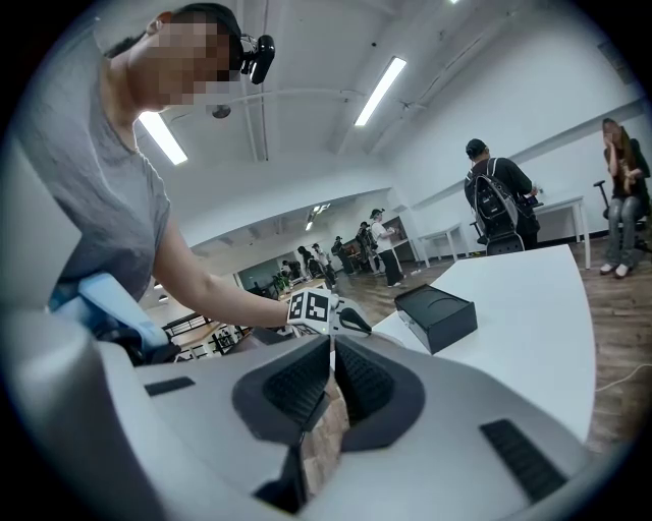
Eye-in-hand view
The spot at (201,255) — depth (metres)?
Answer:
3.69
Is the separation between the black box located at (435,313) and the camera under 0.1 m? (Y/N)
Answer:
N
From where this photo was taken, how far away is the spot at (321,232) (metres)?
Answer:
4.31
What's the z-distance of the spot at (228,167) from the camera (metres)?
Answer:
2.14
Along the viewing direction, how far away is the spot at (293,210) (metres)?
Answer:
2.43
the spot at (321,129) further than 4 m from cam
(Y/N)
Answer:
N
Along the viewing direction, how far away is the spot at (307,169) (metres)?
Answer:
2.55
